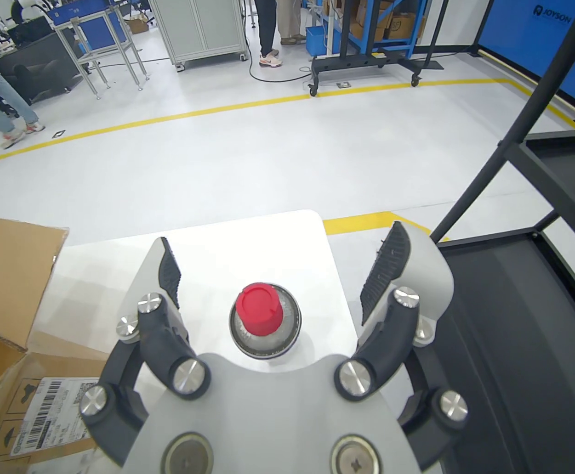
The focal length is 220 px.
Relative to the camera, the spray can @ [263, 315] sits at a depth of 5.8 in.
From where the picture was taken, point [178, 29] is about 88.0 in away.
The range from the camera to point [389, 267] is 3.5 in.
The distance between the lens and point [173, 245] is 16.3 in.
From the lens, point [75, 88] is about 110.3 in away.
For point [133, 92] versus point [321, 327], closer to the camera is point [321, 327].
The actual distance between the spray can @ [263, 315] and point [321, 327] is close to 8.3 in.
